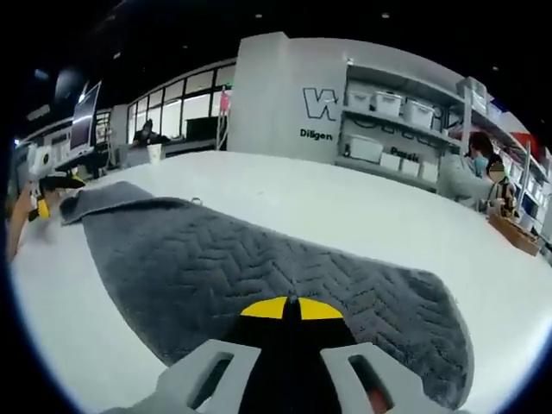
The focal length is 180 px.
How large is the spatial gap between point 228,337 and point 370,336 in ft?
0.314

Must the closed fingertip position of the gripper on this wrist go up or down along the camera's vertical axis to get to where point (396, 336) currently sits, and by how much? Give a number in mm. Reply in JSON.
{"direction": "down", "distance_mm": 37}

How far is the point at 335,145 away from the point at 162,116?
4713 mm

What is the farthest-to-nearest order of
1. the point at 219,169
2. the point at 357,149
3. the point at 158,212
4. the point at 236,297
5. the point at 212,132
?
the point at 212,132, the point at 357,149, the point at 219,169, the point at 158,212, the point at 236,297

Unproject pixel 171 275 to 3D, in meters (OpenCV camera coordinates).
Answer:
(-0.102, 0.054, 0.134)

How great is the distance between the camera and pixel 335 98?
2.066 metres

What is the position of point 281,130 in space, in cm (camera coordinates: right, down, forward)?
(-5.8, -123.4, 247.2)

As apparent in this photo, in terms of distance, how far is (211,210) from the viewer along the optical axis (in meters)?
0.241

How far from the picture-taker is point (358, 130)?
2123mm

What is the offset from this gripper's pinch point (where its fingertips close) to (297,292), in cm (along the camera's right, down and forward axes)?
(-0.2, 0.7, 1.1)

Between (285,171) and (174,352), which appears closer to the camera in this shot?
(174,352)

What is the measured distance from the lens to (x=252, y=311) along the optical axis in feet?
0.293

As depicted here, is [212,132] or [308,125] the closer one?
[308,125]

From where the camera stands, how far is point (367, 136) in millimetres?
2107

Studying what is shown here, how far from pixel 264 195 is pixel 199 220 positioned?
7.07 inches

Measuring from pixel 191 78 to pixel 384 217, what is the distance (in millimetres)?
4929

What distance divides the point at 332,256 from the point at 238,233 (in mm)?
107

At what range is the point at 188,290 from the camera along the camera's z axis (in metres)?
0.125

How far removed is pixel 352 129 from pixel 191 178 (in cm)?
230.5

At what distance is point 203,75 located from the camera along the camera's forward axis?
292.9cm

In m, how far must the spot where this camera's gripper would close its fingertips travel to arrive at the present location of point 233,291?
0.053

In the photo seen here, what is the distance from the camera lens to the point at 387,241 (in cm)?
25.1

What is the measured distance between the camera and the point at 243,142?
266.3cm

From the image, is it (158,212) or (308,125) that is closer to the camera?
(158,212)

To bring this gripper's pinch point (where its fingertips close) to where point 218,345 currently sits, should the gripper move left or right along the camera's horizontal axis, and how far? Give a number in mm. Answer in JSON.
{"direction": "left", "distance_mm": 39}

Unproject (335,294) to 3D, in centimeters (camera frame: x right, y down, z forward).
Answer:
(4.2, 6.7, 13.9)

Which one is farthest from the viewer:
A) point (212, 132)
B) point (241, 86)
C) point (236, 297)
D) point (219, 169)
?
point (212, 132)
